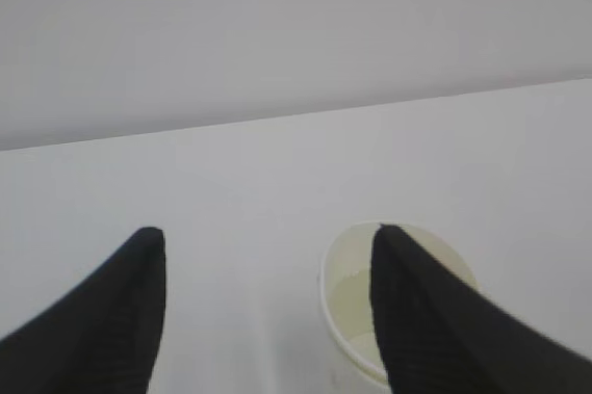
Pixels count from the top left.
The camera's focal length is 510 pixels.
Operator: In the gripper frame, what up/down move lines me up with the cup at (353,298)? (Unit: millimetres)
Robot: It's 85 millimetres down in the gripper's frame.
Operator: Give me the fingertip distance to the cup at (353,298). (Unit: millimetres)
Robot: The cup at (353,298) is 131 millimetres away.
